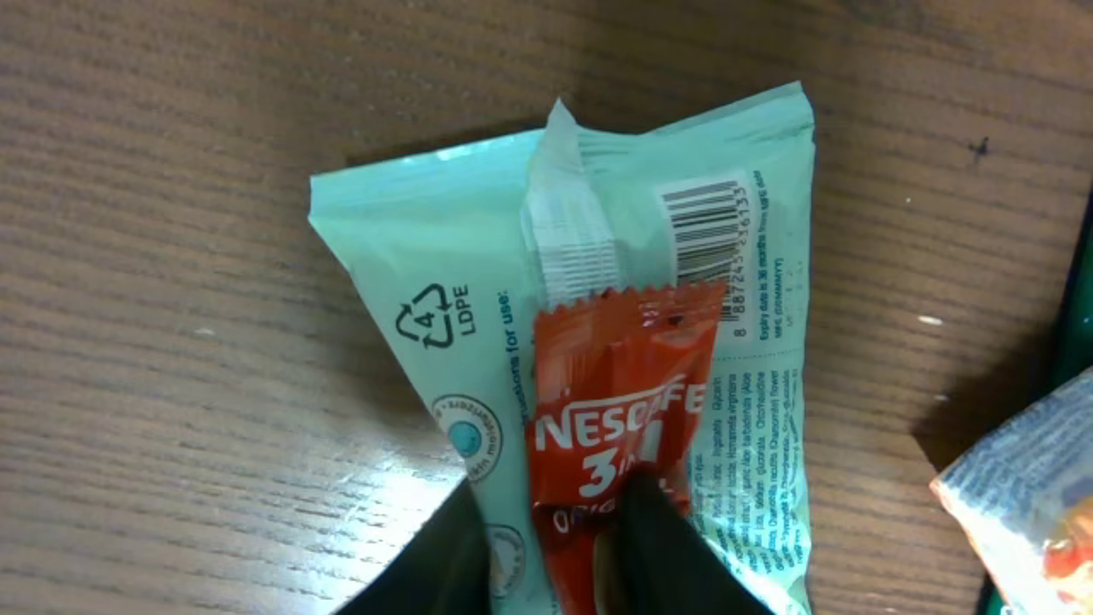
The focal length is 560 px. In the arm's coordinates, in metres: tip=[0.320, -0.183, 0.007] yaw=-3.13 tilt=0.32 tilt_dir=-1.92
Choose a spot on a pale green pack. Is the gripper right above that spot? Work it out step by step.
Pale green pack: pixel (468, 245)
Spot straight below the gripper: (545, 504)
Gap right in the picture ≈ -0.011 m
Gap up in the picture ≈ 0.044 m
Picture right, in the arm's axes = (cos(yaw), sin(yaw)) = (cos(-3.13), sin(-3.13)) = (-1.000, -0.012)
Picture up, in the arm's axes = (-sin(yaw), cos(yaw)) = (0.012, -1.000)
Move = gap right * picture right + gap up * picture up = -0.011 * (-1.000, -0.012) + 0.044 * (0.012, -1.000) = (0.012, -0.044) m
Goal = tip + move = (0.320, -0.183) + (0.012, -0.044) = (0.332, -0.227) m
Length of the move = sqrt(0.012^2 + (-0.044)^2) = 0.046 m
Lined up (within 0.02 m)? 0.046 >= 0.02, so no
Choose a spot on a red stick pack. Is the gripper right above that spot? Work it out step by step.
Red stick pack: pixel (624, 344)
Spot straight below the gripper: (545, 504)
Gap right in the picture ≈ 0.010 m
Gap up in the picture ≈ 0.030 m
Picture right, in the arm's axes = (cos(yaw), sin(yaw)) = (cos(-3.13), sin(-3.13)) = (-1.000, -0.012)
Picture up, in the arm's axes = (-sin(yaw), cos(yaw)) = (0.012, -1.000)
Move = gap right * picture right + gap up * picture up = 0.010 * (-1.000, -0.012) + 0.030 * (0.012, -1.000) = (-0.010, -0.030) m
Goal = tip + move = (0.320, -0.183) + (-0.010, -0.030) = (0.310, -0.213) m
Length of the move = sqrt((-0.010)^2 + (-0.030)^2) = 0.032 m
Lined up (within 0.02 m)? 0.032 >= 0.02, so no
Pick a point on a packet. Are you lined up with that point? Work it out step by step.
Packet: pixel (1015, 487)
Spot straight below the gripper: (545, 504)
Gap right in the picture ≈ 0.085 m
Gap up in the picture ≈ 0.001 m
Picture right, in the arm's axes = (cos(yaw), sin(yaw)) = (cos(-3.13), sin(-3.13)) = (-1.000, -0.012)
Picture up, in the arm's axes = (-sin(yaw), cos(yaw)) = (0.012, -1.000)
Move = gap right * picture right + gap up * picture up = 0.085 * (-1.000, -0.012) + 0.001 * (0.012, -1.000) = (-0.085, -0.002) m
Goal = tip + move = (0.320, -0.183) + (-0.085, -0.002) = (0.235, -0.185) m
Length of the move = sqrt((-0.085)^2 + (-0.002)^2) = 0.085 m
Lined up (within 0.02 m)? 0.085 >= 0.02, so no
